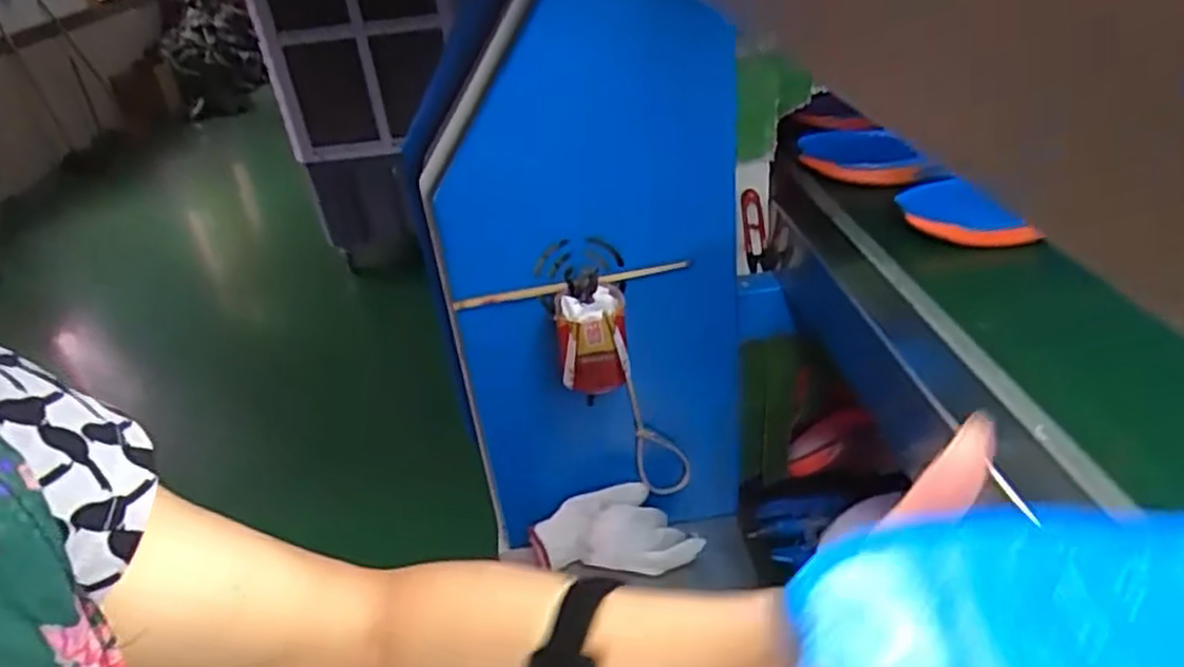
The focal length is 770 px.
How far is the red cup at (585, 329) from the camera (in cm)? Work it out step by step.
Edge pixels: (586, 277), (593, 396)
Real size ≈ 11.4 cm
Size in pixels = √((593 - 586)² + (396 - 277)²) = 119 px
Depth = focal length · real size / size in pixels = 770 · 11.4 / 119 = 73.8 cm
